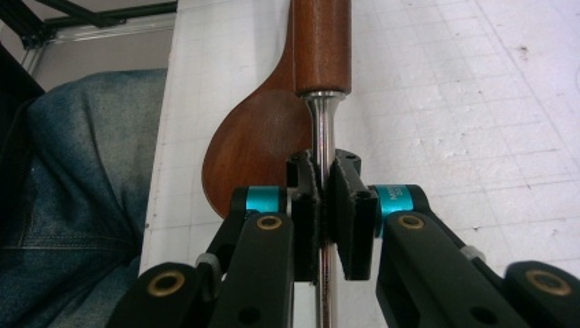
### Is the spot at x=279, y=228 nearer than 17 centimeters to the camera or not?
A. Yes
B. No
A. Yes

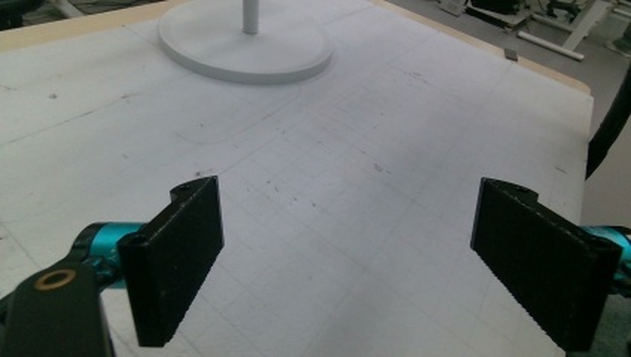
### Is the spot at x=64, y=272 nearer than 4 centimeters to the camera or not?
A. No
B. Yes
A. No

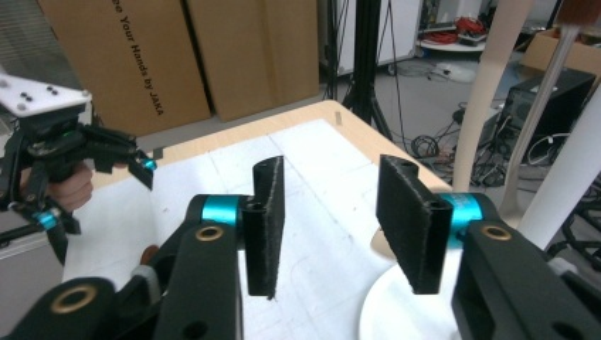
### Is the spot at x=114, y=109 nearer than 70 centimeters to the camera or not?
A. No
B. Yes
A. No

